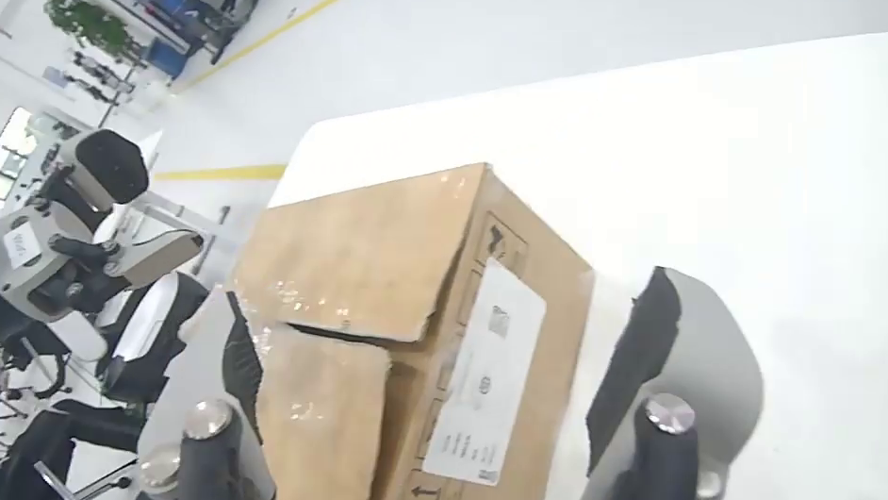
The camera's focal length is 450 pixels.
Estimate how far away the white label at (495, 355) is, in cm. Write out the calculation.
Physical size ~ 12.9 cm
Edge pixels: (457, 479), (519, 279)
Size in the image = sqrt((519 - 457)**2 + (479 - 279)**2) = 209 px
Distance = focal length * physical size / size in the image = 450 * 12.9 / 209 = 27.8 cm
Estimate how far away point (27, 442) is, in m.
1.675
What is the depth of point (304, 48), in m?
3.169
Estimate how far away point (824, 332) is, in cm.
25.7
